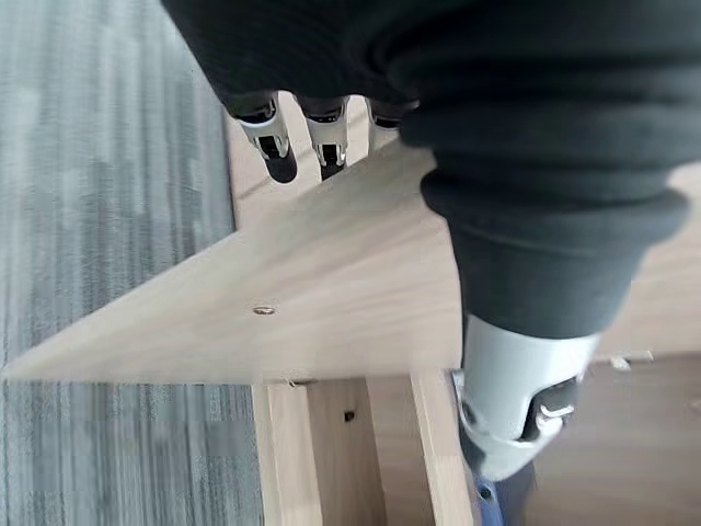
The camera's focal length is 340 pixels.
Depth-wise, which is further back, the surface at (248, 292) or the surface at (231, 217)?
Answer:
The surface at (231, 217).
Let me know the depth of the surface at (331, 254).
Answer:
13.9 centimeters.
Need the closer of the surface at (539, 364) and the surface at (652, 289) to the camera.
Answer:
The surface at (539, 364).
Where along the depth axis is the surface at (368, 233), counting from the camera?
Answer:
12.4 centimeters.
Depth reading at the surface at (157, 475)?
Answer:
62.3 centimeters.
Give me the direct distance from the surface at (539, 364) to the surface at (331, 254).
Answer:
8.5 centimeters.
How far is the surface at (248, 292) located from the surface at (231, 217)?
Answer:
69.0 centimeters.
